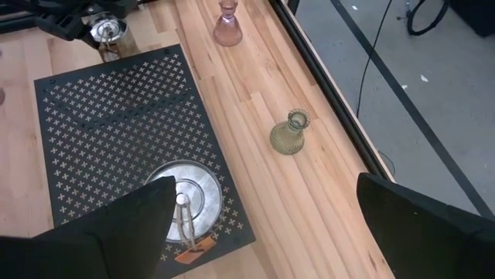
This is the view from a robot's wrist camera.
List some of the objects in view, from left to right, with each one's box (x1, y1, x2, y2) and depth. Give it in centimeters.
1. black patterned mat: [35, 45, 254, 278]; 34.2 cm
2. round silver metal plate: [146, 160, 223, 243]; 23.8 cm
3. orange tag: [175, 236, 216, 264]; 22.7 cm
4. pink glass vase: [213, 0, 243, 46]; 56.7 cm
5. green glass vase: [270, 108, 310, 155]; 47.0 cm

